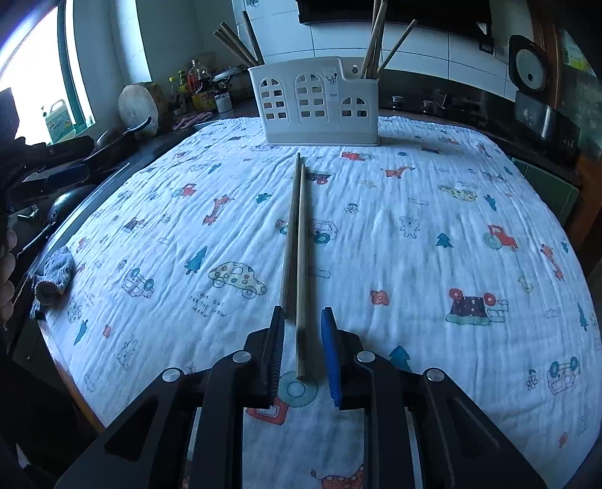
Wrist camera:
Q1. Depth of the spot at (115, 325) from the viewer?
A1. 5.9 in

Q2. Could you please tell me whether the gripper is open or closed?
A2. The gripper is open.

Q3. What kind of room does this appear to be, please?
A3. A kitchen

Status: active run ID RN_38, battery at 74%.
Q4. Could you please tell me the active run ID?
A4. The active run ID is RN_38.

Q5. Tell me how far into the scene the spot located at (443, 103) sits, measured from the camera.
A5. 23.1 in

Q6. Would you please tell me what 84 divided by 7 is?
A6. It is 12

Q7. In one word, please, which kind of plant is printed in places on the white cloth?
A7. Trees

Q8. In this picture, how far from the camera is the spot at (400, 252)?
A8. 6.5 in

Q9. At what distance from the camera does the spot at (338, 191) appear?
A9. 9.1 in

